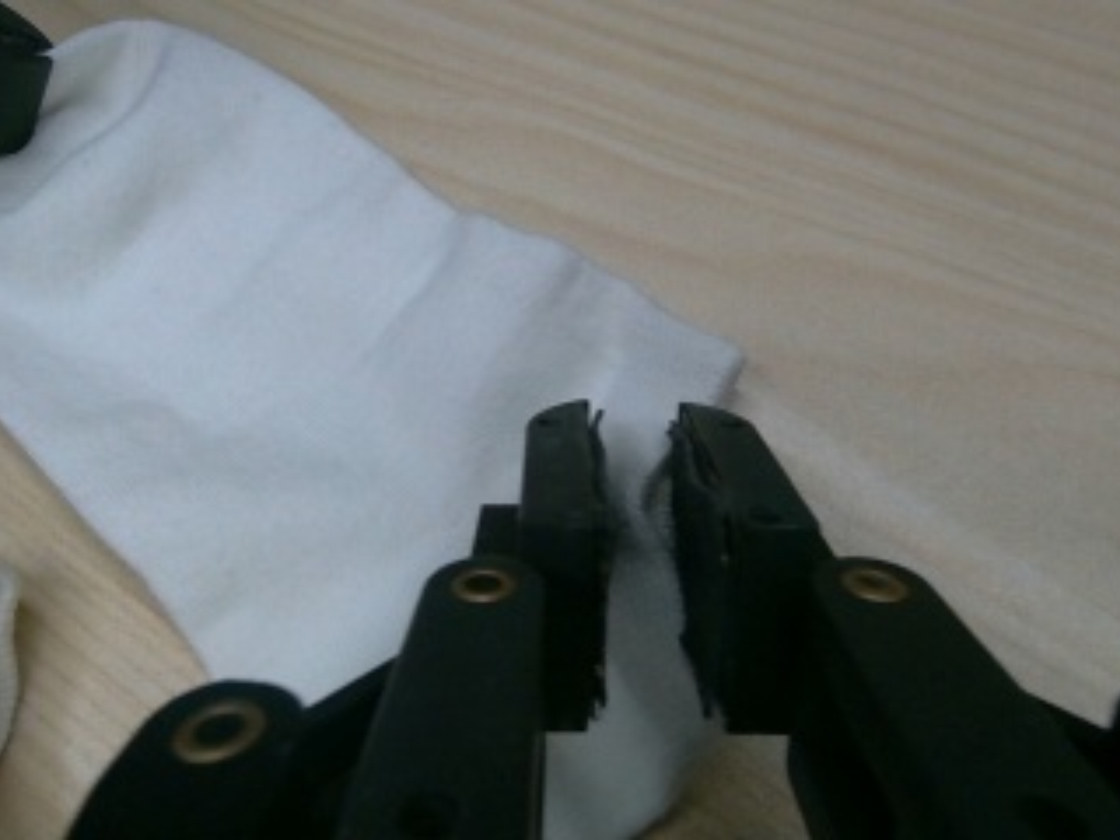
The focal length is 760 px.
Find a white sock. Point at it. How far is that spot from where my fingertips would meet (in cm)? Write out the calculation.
Where the fingertips would meet: at (626, 464), depth ≈ 11.2 cm
White sock: at (264, 344), depth ≈ 11.7 cm
Ahead = object depth - fingertip depth = 11.7 - 11.2 = 0.5 cm
Right of the fingertips ≈ -5.5 cm
Down from the fingertips ≈ -1.8 cm
Distance = √(ahead² + right² + down²) = √(0.5² + (-5.5)² + (-1.8)²) = 5.8 cm
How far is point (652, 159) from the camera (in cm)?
14.5
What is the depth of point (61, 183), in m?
0.136
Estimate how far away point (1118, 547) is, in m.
0.107
